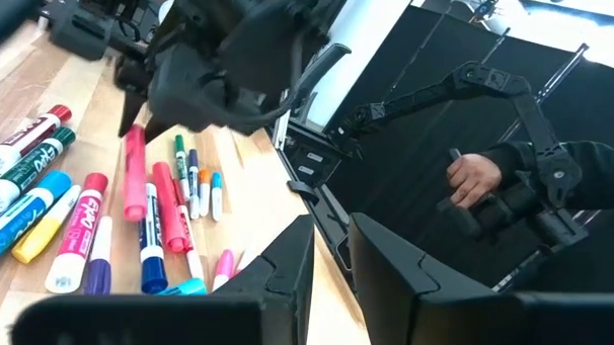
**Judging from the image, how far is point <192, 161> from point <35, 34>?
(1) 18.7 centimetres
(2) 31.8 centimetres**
(2)

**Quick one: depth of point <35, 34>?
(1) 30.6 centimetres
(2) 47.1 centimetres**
(2)

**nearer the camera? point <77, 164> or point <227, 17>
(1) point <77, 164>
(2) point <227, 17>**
(2)

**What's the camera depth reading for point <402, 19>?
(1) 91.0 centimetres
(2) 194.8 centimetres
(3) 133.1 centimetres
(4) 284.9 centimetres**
(4)

